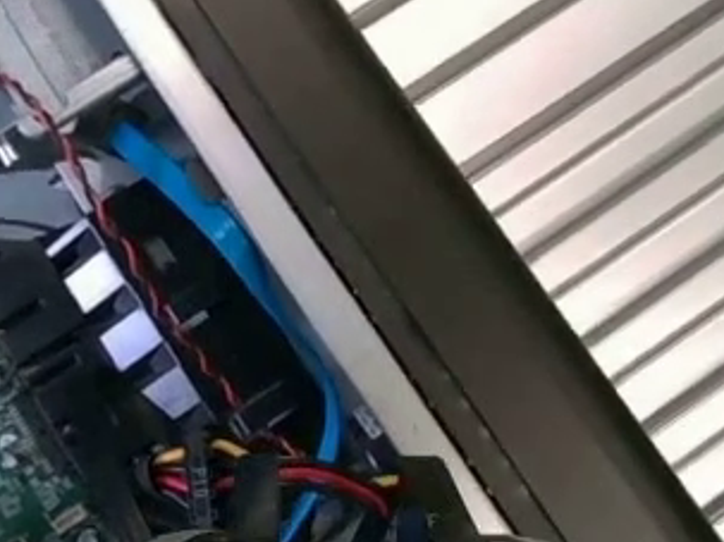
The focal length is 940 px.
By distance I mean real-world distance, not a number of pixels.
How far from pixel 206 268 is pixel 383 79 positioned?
0.281 feet

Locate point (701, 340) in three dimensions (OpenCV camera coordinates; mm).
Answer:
(136, 27, 394)

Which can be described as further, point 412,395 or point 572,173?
point 572,173

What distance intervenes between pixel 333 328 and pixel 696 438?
23.4cm

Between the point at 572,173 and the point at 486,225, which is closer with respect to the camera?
the point at 486,225

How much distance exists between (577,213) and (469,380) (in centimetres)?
20.7

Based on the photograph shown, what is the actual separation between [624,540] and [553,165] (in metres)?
0.22

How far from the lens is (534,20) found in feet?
1.33

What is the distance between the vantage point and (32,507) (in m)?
0.34

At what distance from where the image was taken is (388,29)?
400mm

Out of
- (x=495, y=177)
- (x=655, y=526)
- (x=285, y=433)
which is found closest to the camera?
(x=655, y=526)

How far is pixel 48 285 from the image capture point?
279 mm

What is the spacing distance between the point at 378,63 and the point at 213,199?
5.0 cm

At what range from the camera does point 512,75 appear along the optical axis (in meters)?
0.40

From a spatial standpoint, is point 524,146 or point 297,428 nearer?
point 297,428

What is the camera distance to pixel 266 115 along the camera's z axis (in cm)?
21.3

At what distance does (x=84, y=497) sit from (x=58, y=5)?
7.05 inches

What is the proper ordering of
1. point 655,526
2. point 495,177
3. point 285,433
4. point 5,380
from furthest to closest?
point 495,177, point 5,380, point 285,433, point 655,526

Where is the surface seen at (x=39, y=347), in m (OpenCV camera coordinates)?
(-0.097, 0.023, 0.277)

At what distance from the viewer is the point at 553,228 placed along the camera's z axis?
1.300 ft

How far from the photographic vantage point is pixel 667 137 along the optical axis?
0.40 m

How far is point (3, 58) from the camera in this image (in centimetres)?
28.2

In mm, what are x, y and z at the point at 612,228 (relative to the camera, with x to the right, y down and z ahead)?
(102, -18, 397)
